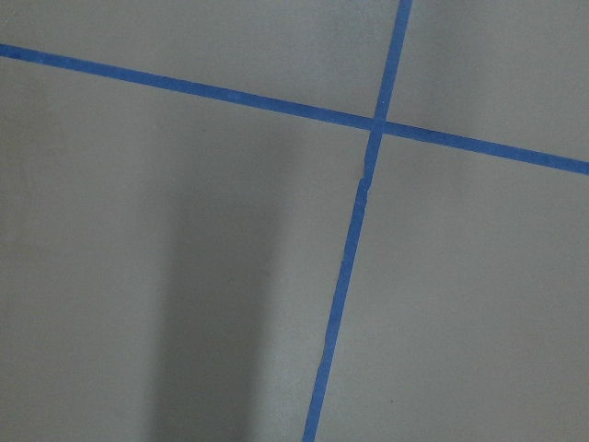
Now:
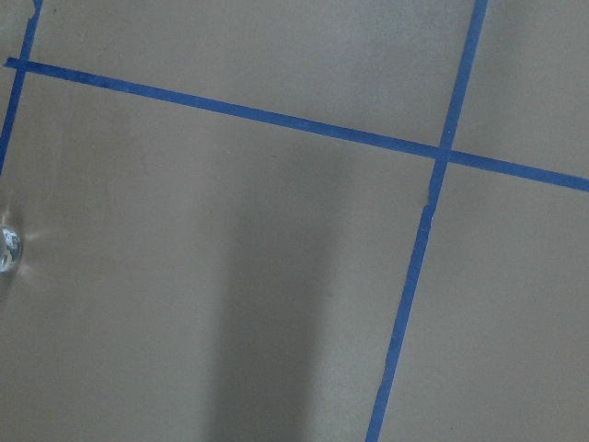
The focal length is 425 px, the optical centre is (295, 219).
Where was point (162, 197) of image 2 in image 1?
[85, 177]
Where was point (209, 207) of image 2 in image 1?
[136, 187]
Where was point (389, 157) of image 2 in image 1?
[324, 129]
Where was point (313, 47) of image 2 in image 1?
[241, 13]
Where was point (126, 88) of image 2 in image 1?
[40, 59]
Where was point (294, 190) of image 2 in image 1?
[226, 166]
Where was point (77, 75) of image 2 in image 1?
out of view
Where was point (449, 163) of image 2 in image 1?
[384, 135]
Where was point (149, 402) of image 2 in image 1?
[81, 394]
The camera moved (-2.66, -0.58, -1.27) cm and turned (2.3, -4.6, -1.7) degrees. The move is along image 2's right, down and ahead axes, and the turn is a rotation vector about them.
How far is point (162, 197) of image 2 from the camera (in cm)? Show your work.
Same point in image 1: (85, 177)
Lens distortion: small
Without the rotation = (85, 177) rotated by (-2.3, 4.6, 1.7) degrees = (128, 190)
Parallax in x = 128 - 162 = -34 px
Pixels from centre = 128 - 295 = -167 px
Depth = (focal length * move right - pixels from centre * move ahead) / parallax = (425 * (-2.66) - (-167) * (-1.27)) / (-34) = (-1130.5 - 212.09) / (-34) = -1342.59 / (-34) = 39.5 cm
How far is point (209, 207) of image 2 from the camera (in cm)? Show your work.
Same point in image 1: (136, 187)
Lens distortion: small
Without the rotation = (136, 187) rotated by (-2.3, 4.6, 1.7) degrees = (175, 201)
Parallax in x = 175 - 209 = -34 px
Pixels from centre = 175 - 295 = -120 px
Depth = (focal length * move right - pixels from centre * move ahead) / parallax = (425 * (-2.66) - (-120) * (-1.27)) / (-34) = (-1130.5 - 152.4) / (-34) = -1282.9 / (-34) = 37.7 cm
